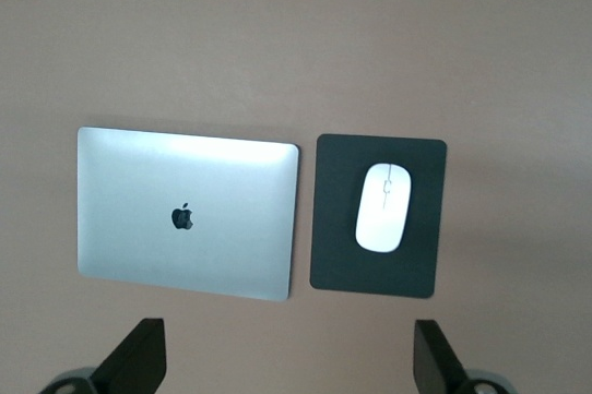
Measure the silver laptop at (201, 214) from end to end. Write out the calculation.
Real span ≈ 30.6 cm
Endpoints: (77, 205), (293, 222)
Span in pixels = √((293 − 77)² + (222 − 205)²) = 217 px
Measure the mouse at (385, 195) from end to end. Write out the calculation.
Real span ≈ 11.5 cm
Endpoints: (374, 251), (392, 164)
Span in pixels = √((392 − 374)² + (251 − 164)²) = 89 px
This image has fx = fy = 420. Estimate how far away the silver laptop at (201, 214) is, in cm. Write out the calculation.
Depth = focal length × real span / span in pixels = 420 × 30.6 / 217 = 59.2 cm
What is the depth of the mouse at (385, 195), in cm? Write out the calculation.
Depth = focal length × real span / span in pixels = 420 × 11.5 / 89 = 54.3 cm
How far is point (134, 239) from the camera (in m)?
0.585
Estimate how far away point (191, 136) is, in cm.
55.6
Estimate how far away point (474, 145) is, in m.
0.526
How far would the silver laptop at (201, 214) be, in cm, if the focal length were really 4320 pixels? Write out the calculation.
Depth = focal length × real span / span in pixels = 4320 × 30.6 / 217 = 609.2 cm
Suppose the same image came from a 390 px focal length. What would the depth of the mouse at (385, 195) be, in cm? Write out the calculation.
Depth = focal length × real span / span in pixels = 390 × 11.5 / 89 = 50.4 cm
